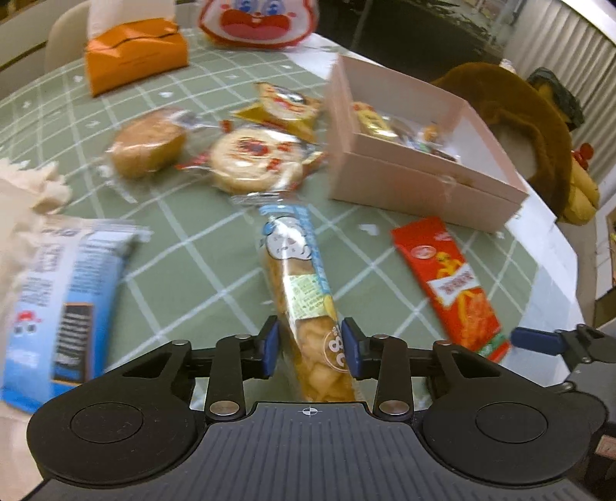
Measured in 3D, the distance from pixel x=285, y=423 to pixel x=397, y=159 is 19.9 centimeters.
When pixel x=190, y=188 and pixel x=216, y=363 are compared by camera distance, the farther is pixel x=190, y=188.
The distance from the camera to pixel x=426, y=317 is 20.3 centimeters.
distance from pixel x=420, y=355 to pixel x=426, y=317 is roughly 12.3 centimeters
